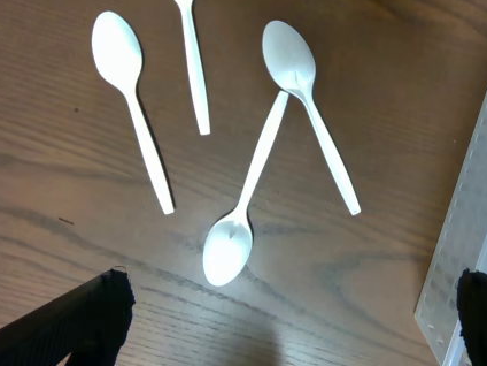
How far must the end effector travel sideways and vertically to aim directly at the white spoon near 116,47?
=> left: 5.4 inches, then up: 0.9 inches
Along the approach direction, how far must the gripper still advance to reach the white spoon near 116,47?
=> 9.1 inches
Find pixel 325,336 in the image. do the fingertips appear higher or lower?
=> higher
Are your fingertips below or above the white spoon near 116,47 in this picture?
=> below
